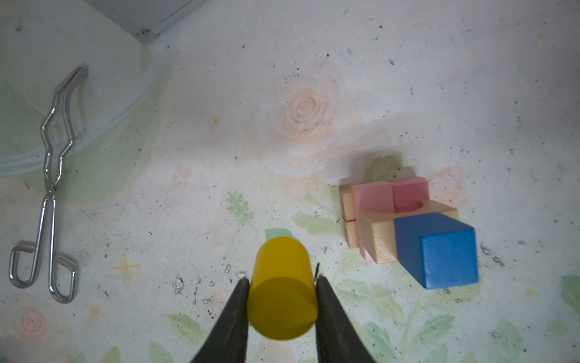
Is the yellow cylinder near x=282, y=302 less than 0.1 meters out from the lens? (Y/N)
Y
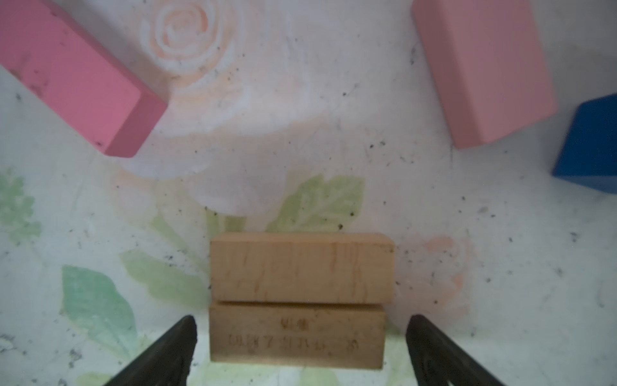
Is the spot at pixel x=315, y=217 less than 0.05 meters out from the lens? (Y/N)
N
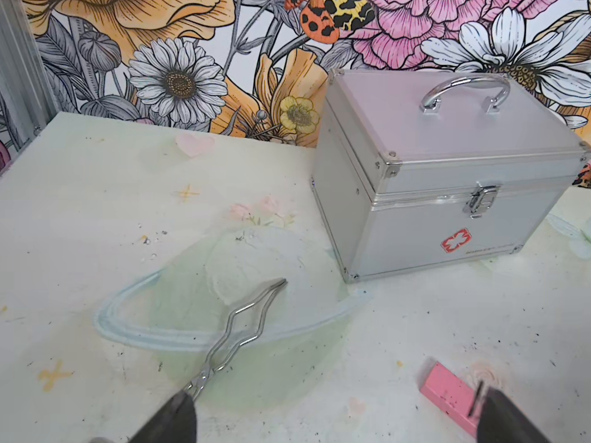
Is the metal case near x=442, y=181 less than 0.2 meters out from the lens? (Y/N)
N
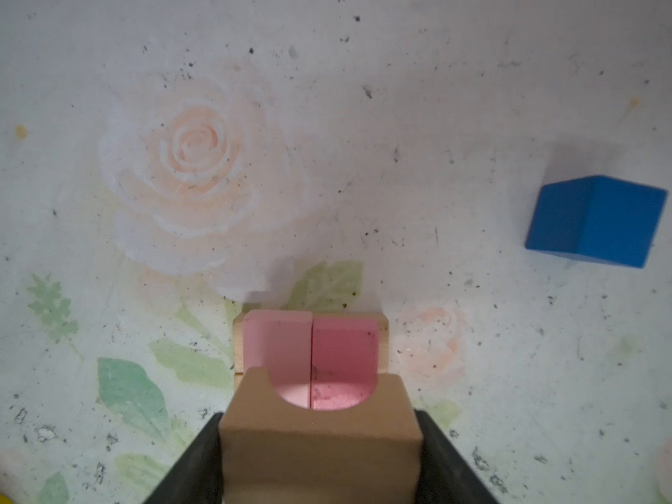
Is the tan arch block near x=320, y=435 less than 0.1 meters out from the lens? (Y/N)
Y
